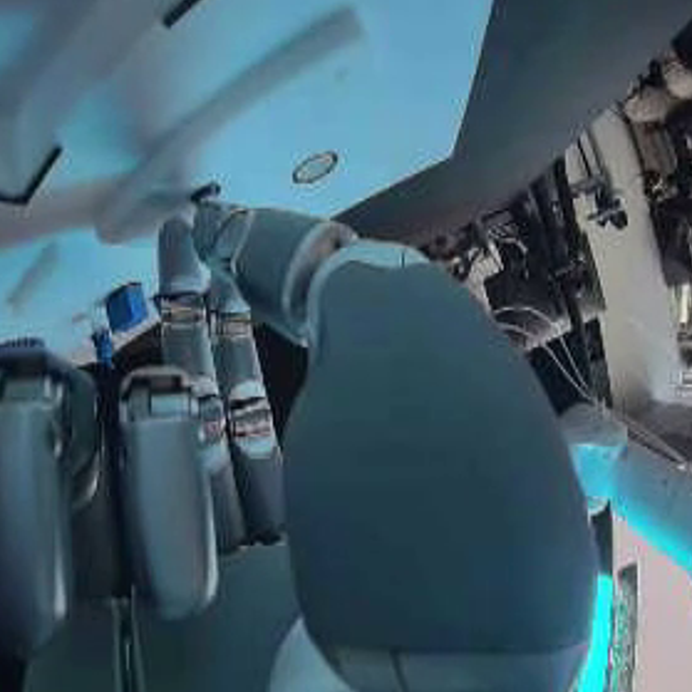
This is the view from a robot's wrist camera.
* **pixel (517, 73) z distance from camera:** 14.0 cm
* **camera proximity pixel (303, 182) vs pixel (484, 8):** Pixel (484, 8)
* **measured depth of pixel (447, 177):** 26.9 cm
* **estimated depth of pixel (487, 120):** 18.4 cm
